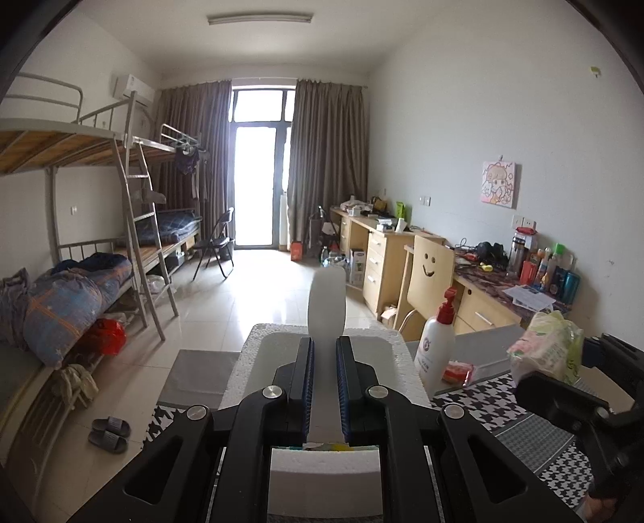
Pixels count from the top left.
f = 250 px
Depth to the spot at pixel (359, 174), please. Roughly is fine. 355 centimeters
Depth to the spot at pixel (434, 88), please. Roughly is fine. 166 centimeters
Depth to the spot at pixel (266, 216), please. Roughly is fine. 370 centimeters
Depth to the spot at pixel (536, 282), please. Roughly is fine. 94 centimeters
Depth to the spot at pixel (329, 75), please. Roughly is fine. 288 centimeters
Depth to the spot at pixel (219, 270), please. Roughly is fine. 292 centimeters
